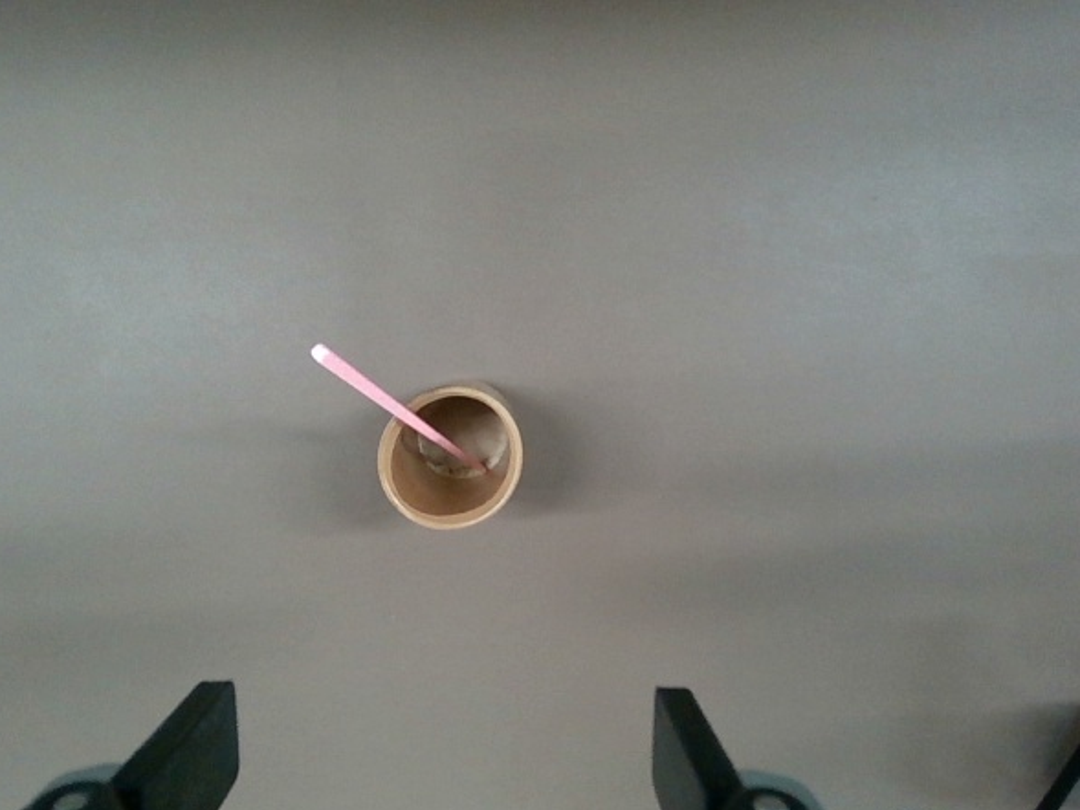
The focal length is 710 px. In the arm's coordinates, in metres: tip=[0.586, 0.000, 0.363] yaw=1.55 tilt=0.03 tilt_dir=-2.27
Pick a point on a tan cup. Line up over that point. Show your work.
Tan cup: pixel (429, 486)
Spot straight below the gripper: (483, 504)
Gap right in the image ~ -0.037 m
Gap up in the image ~ 0.001 m
Image right, in the arm's axes = (cos(yaw), sin(yaw)) = (cos(1.55), sin(1.55)) = (0.021, 1.000)
Image up, in the arm's axes = (-sin(yaw), cos(yaw)) = (-1.000, 0.021)
Move = gap right * image right + gap up * image up = -0.037 * (0.021, 1.000) + 0.001 * (-1.000, 0.021) = (-0.002, -0.037) m
New position = tip + move = (0.586, 0.000) + (-0.002, -0.037) = (0.584, -0.037) m
Length of the move = sqrt((-0.002)**2 + (-0.037)**2) = 0.037 m
Already lined up (within 0.02 m)? 0.037 >= 0.02, so no
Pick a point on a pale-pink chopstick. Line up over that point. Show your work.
Pale-pink chopstick: pixel (393, 407)
Spot straight below the gripper: (483, 504)
Gap right in the image ~ -0.046 m
Gap up in the image ~ 0.057 m
Image right, in the arm's axes = (cos(yaw), sin(yaw)) = (cos(1.55), sin(1.55)) = (0.021, 1.000)
Image up, in the arm's axes = (-sin(yaw), cos(yaw)) = (-1.000, 0.021)
Move = gap right * image right + gap up * image up = -0.046 * (0.021, 1.000) + 0.057 * (-1.000, 0.021) = (-0.058, -0.045) m
New position = tip + move = (0.586, 0.000) + (-0.058, -0.045) = (0.528, -0.045) m
Length of the move = sqrt((-0.058)**2 + (-0.045)**2) = 0.073 m
Already lined up (within 0.02 m)? 0.073 >= 0.02, so no
